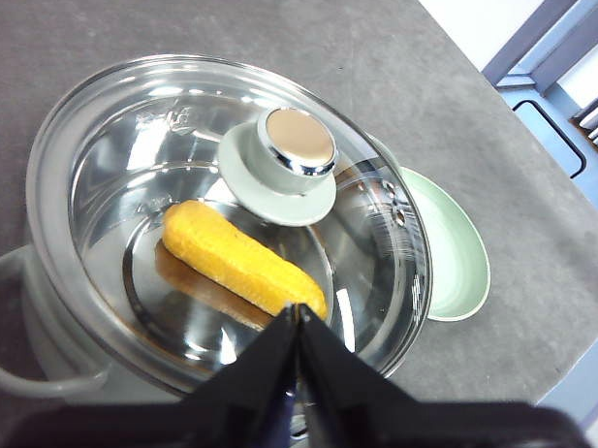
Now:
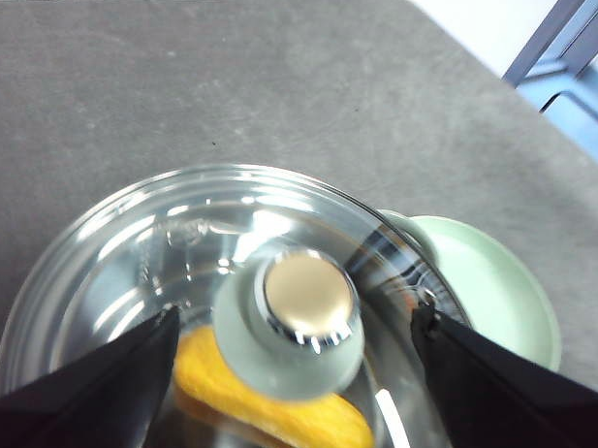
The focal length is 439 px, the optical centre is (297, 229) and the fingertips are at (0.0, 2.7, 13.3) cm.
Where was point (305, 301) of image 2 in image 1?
[298, 142]
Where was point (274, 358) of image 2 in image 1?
[264, 187]
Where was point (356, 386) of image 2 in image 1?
[314, 269]
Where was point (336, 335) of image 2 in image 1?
[319, 169]
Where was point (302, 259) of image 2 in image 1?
[298, 114]
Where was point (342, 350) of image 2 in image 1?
[317, 192]
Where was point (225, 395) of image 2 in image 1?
[207, 251]
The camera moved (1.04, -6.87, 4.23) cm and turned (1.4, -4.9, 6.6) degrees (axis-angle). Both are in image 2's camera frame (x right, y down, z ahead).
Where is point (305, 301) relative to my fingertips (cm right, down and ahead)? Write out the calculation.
Same point in image 1: (298, 142)
Lens distortion: small
Without the rotation = (298, 142) rotated by (-1.4, 4.9, -6.6) degrees = (326, 151)
Parallax in y = 151 - 301 = -150 px
Pixels from centre = 151 - 229 = -78 px
Depth = (focal length * move down - pixels from centre * move ahead) / parallax = (439 * (-6.87) - (-78) * 4.23) / (-150) = (-3015.93 - (-329.94)) / (-150) = -2685.99 / (-150) = 17.9 cm
Right of the camera = (x - centre x) * depth / focal length = (305 - 297) * 17.9 / 439 = 0.3 cm
Down from the camera = (y - centre y) * depth / focal length = (301 - 229) * 17.9 / 439 = 2.9 cm
From the fingertips = (right, down, depth) - fingertips = (0.3, 2.9, 17.9) - (0.0, 2.7, 13.3) = (0.3, 0.2, 4.6) cm
Between the fingers? no
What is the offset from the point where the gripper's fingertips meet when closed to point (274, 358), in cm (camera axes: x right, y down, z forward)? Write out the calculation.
Same point in image 1: (264, 187)
Lens distortion: small
Without the rotation = (264, 187) rotated by (-1.4, 4.9, -6.6) degrees = (298, 200)
Parallax in y = 200 - 358 = -158 px
Pixels from centre = 200 - 229 = -29 px
Depth = (focal length * move down - pixels from centre * move ahead) / parallax = (439 * (-6.87) - (-29) * 4.23) / (-158) = (-3015.93 - (-122.67)) / (-158) = -2893.26 / (-158) = 18.3 cm
Right of the camera = (x - centre x) * depth / focal length = (274 - 297) * 18.3 / 439 = -1.0 cm
Down from the camera = (y - centre y) * depth / focal length = (358 - 229) * 18.3 / 439 = 5.4 cm
From the fingertips = (right, down, depth) - fingertips = (-1.0, 5.4, 18.3) - (0.0, 2.7, 13.3) = (-1.0, 2.7, 5.0) cm
Between the fingers? no
